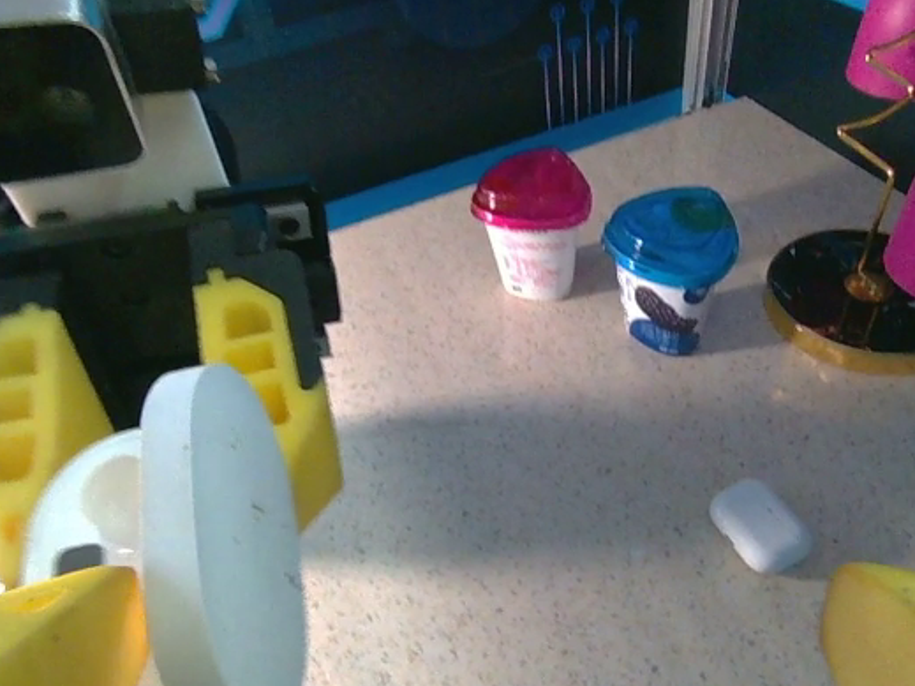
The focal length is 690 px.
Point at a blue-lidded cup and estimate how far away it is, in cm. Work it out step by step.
Location: (669, 265)
Edge pixels: (657, 192), (699, 336)
Span in pixels = √((699 − 657)² + (336 − 192)²) = 150 px
True span ≈ 11.5 cm
Depth = focal length × true span ÷ span in pixels = 690 × 11.5 ÷ 150 = 52.9 cm
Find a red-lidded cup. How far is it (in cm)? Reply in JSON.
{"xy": [533, 224], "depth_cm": 54.6}
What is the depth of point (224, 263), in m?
0.167
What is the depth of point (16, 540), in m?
0.129
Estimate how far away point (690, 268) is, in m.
0.480
